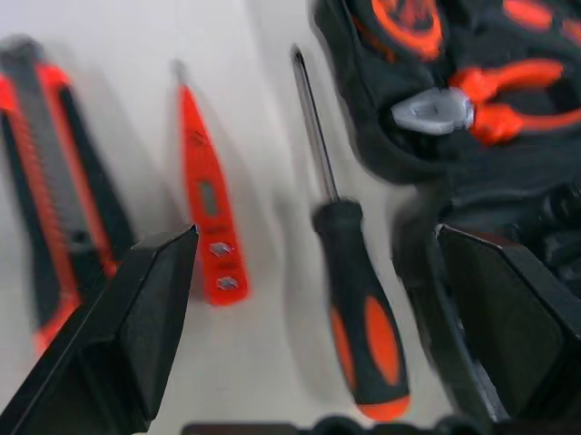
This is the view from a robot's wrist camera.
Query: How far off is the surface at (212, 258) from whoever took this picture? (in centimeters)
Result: 14.2 centimeters
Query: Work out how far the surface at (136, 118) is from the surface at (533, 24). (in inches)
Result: 9.0 inches
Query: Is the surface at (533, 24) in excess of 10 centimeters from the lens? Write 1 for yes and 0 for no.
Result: 1
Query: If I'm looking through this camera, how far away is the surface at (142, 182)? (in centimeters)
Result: 15.0 centimeters
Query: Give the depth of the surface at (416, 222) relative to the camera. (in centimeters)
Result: 15.9 centimeters
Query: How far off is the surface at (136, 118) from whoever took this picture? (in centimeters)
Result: 15.7 centimeters
